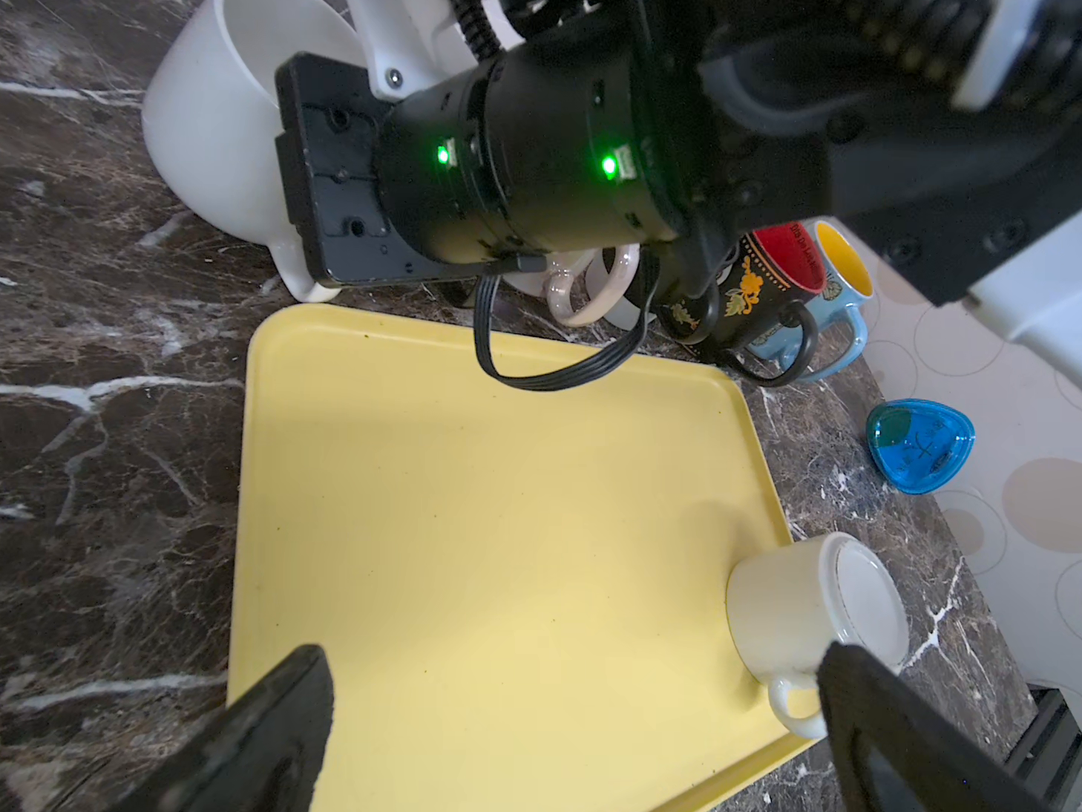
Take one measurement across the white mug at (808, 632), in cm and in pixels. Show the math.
Actual size ≈ 10.8 cm
Endpoints: (749, 669), (893, 582)
Size in the image = √((893 - 749)² + (669 - 582)²) = 168 px
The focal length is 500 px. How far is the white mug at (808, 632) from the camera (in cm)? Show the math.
Distance from the camera = focal length × actual size / size in the image = 500 × 10.8 / 168 = 32.1 cm
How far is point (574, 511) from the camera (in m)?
0.315
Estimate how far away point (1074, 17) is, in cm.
6.8
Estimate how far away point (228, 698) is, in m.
0.184
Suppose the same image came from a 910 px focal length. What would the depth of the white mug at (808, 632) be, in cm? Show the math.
Distance from the camera = focal length × actual size / size in the image = 910 × 10.8 / 168 = 58.5 cm
